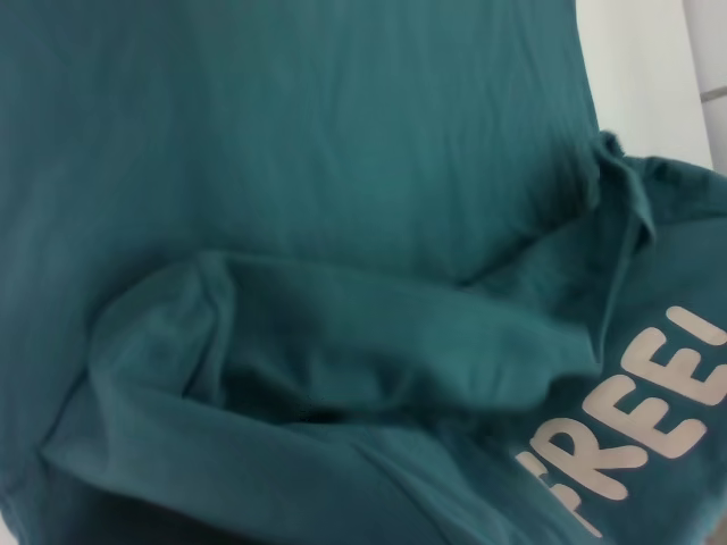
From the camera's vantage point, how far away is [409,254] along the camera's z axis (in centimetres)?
39.7

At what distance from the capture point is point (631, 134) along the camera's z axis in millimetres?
652

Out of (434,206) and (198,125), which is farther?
(434,206)

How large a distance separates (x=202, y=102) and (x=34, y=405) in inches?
5.73

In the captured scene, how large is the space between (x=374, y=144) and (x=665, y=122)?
459mm

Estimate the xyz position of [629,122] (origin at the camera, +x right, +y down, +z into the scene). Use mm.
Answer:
(256, -145, 654)

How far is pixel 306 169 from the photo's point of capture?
349mm

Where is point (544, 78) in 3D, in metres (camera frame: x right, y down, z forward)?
(0.143, -0.150, 0.528)

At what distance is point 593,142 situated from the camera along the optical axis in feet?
1.811

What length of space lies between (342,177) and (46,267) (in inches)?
6.41

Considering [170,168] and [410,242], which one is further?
[410,242]

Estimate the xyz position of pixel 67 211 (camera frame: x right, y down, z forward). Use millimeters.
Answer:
(-107, -24, 259)

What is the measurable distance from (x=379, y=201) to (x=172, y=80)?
0.133 metres

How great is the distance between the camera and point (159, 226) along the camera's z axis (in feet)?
0.937

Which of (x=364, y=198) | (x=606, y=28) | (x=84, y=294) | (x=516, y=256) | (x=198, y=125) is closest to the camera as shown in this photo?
(x=84, y=294)

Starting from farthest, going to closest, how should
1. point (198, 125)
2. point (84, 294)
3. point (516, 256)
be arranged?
point (516, 256) → point (198, 125) → point (84, 294)

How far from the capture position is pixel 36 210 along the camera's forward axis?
25.1 centimetres

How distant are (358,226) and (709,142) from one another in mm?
619

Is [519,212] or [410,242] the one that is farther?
[519,212]

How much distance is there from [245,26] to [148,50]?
58 millimetres

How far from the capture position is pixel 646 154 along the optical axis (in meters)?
0.674

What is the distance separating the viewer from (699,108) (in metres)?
0.804

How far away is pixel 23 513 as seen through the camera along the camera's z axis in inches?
9.46
